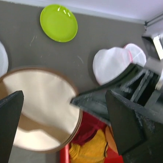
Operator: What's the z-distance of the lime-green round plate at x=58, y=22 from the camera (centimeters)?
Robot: 54.8 centimetres
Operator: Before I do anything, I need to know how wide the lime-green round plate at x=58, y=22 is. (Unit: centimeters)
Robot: 15.4 centimetres
